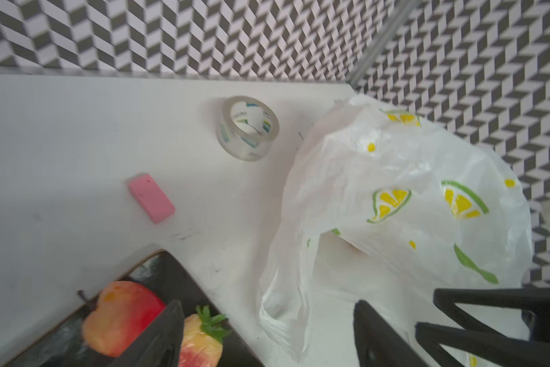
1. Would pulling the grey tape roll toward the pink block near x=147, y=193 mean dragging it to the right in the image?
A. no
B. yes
A
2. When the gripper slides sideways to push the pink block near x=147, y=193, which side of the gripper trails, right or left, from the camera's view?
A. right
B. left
A
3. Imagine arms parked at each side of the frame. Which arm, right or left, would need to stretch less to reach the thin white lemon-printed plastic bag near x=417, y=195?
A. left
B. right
B
